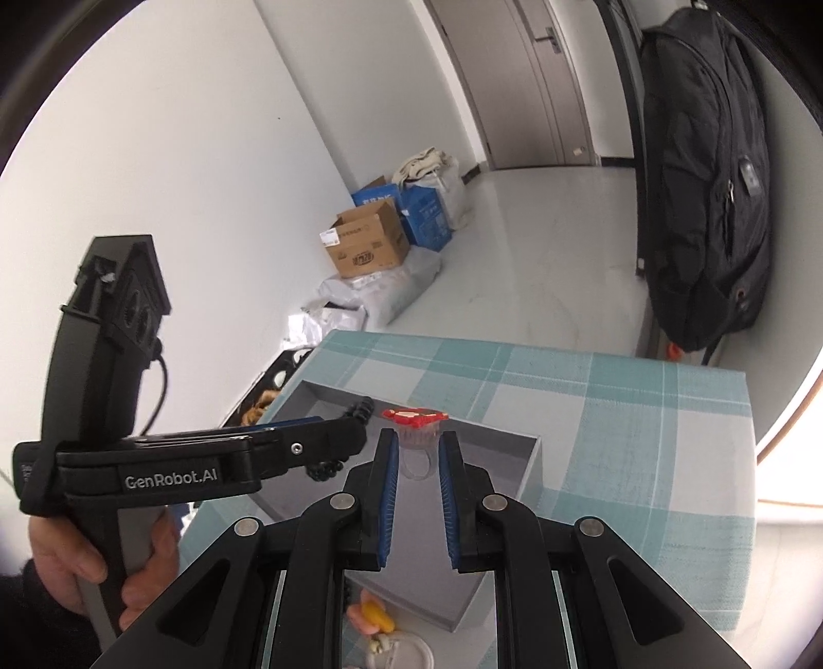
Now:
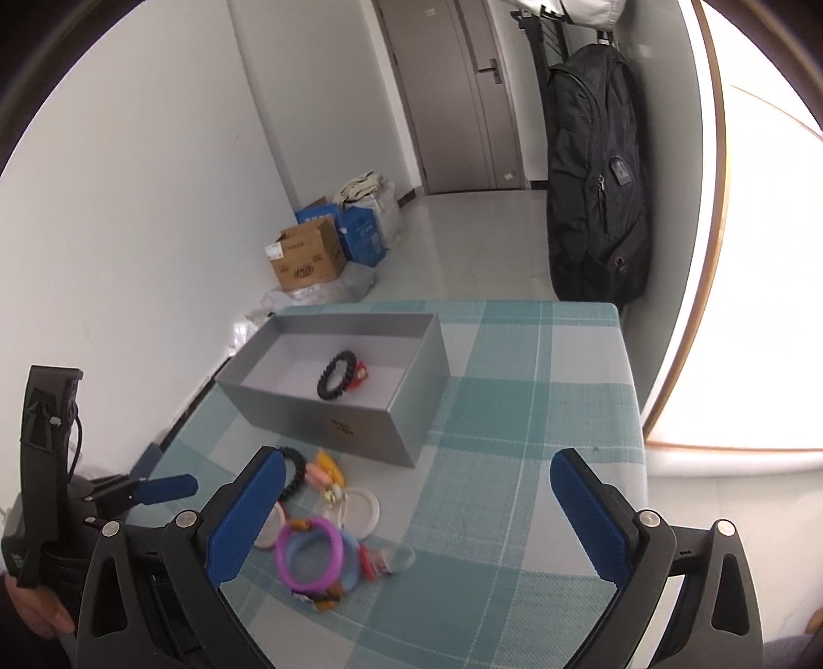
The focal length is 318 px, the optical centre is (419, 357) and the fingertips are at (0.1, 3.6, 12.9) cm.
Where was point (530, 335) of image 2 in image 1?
[649, 423]
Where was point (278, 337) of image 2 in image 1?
[314, 402]
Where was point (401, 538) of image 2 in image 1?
out of view
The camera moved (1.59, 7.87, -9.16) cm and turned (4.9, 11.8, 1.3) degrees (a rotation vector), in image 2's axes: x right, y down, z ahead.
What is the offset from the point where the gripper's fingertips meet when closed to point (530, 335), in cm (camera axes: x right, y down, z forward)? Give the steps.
In image 1: (649, 423)
Lens distortion: too large to triangulate
Depth ~ 28.5 cm
Right of the camera ~ 10.4 cm
Down from the camera ~ -2.1 cm
From the fingertips = (right, down, depth) - fingertips = (10.4, -2.1, 28.5) - (0.1, 3.6, 12.9) = (10.3, -5.7, 15.6) cm
Between the fingers? no
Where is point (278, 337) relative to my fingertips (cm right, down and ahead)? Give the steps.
In image 1: (314, 402)
Lens distortion: small
Without the rotation = (314, 402) rotated by (-4.9, -11.8, -1.3) degrees = (234, 440)
Disparity in y = 440 - 337 = 103 px
Pixels from centre = 440 - 357 = 83 px
Depth = (focal length * move down - pixels from centre * move ahead) / disparity = (318 * 7.87 - 83 * (-9.16)) / 103 = (2502.66 - (-760.28)) / 103 = 3262.94 / 103 = 31.7 cm
Right of the camera ~ -15.1 cm
Down from the camera ~ -2.2 cm
From the fingertips = (right, down, depth) - fingertips = (-15.1, -2.2, 31.7) - (0.1, 3.6, 12.9) = (-15.2, -5.8, 18.8) cm
Between the fingers? no
